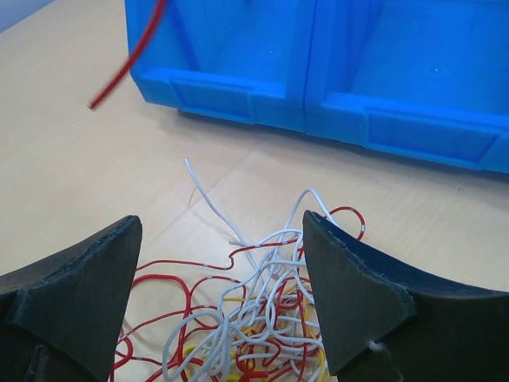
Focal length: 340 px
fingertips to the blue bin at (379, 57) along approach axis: 20 centimeters
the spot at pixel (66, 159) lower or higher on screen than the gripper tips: higher
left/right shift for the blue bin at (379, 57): right by 14 centimeters
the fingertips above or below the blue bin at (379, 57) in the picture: below
